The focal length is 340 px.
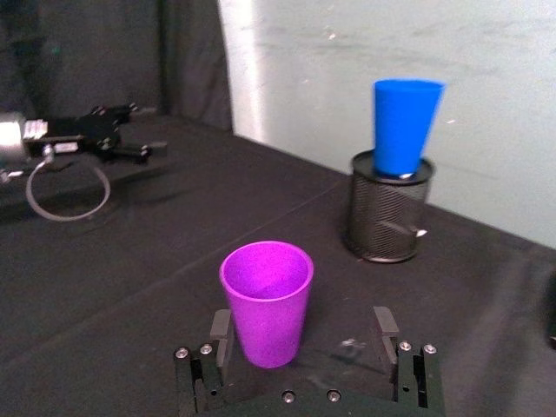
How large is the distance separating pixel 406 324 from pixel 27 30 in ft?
2.783

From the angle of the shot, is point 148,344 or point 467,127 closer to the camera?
point 148,344

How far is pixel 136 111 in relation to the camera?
463 millimetres

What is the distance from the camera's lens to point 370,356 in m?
0.268

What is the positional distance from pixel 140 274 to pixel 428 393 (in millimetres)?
307

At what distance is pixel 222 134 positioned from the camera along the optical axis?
763 mm

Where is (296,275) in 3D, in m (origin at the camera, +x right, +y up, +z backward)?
(0.015, -0.051, -0.261)

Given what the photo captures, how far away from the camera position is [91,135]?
397mm

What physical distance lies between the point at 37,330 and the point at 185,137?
1.697ft

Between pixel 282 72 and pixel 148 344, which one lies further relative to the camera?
pixel 282 72

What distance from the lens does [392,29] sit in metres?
0.696

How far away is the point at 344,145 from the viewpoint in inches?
35.43

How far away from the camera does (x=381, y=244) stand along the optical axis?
35.8 cm

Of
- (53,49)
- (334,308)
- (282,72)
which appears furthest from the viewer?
(282,72)

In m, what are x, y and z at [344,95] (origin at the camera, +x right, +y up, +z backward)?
(0.166, 0.280, -0.845)

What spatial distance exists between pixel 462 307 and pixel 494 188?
17.46 inches

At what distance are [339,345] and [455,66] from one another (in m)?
0.587

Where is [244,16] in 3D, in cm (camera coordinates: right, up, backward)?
(-9.8, 57.3, -101.2)

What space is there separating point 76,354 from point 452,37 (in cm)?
73.1

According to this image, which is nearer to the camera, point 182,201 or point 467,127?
point 182,201

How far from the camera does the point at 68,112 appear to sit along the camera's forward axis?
773 millimetres

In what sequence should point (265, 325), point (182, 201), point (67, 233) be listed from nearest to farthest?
point (265, 325)
point (67, 233)
point (182, 201)

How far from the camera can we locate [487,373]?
0.254m
